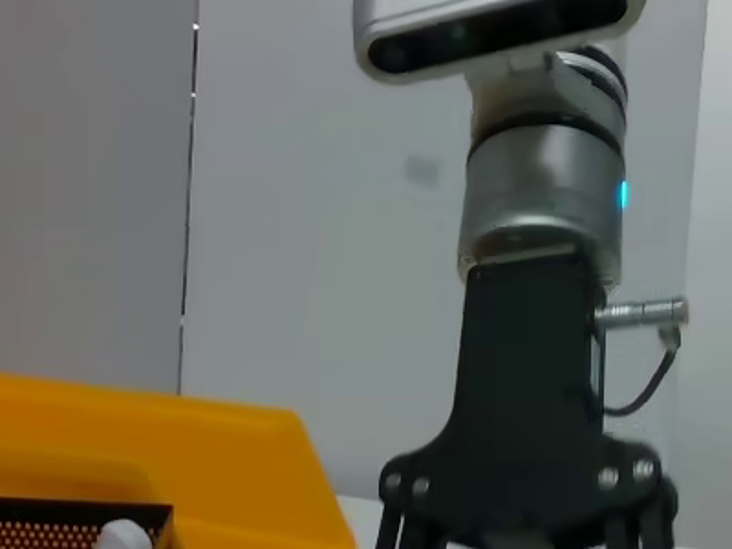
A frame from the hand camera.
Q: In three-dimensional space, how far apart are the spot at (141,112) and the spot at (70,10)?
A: 108 mm
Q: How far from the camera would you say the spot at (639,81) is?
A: 829 mm
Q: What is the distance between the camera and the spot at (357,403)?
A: 885 mm
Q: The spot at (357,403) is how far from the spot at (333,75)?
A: 261 mm
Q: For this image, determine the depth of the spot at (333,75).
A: 888 mm
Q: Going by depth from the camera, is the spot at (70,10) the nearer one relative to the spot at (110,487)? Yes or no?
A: No
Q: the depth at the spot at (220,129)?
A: 913 mm
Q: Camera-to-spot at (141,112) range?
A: 846 mm
